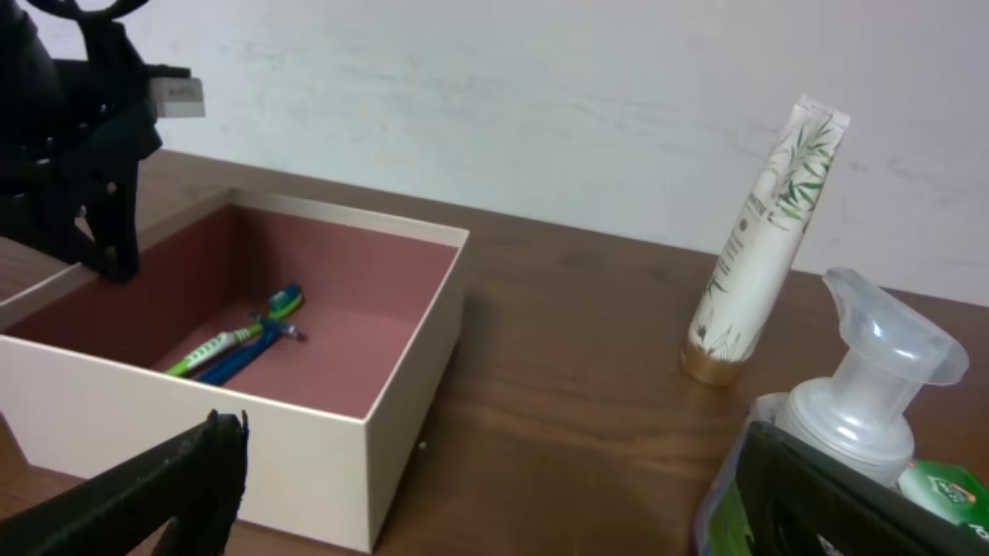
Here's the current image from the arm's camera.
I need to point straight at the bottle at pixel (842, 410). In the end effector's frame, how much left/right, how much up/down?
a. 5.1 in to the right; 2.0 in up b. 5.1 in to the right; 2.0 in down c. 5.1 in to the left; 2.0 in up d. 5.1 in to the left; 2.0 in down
b. 5.1 in to the right; 2.0 in down
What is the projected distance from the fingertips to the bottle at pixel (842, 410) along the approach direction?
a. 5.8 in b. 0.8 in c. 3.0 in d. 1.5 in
c. 3.0 in
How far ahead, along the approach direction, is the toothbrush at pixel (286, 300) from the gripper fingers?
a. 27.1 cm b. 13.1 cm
a. 27.1 cm
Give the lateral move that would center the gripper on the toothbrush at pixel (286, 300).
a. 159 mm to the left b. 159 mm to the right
a. 159 mm to the left
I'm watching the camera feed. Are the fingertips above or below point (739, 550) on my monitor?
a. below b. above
b. above
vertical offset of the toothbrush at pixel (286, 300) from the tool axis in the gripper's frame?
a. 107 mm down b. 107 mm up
a. 107 mm down
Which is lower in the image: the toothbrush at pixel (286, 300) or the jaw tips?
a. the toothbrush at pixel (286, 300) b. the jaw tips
b. the jaw tips
